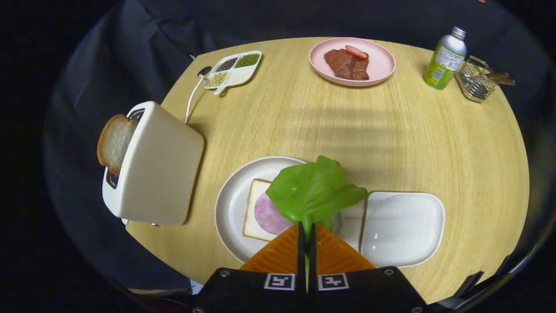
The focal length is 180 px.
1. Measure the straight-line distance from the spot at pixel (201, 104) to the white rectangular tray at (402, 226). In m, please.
About 0.531 m.
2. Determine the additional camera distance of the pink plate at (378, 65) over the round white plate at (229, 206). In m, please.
About 0.047 m.
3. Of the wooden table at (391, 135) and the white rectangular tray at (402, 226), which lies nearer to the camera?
The white rectangular tray.
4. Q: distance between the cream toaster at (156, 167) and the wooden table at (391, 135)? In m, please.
About 0.395 m.
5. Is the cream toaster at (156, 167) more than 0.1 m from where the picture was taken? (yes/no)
Yes.
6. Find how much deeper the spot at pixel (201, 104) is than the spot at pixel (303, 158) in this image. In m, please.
About 0.142 m.
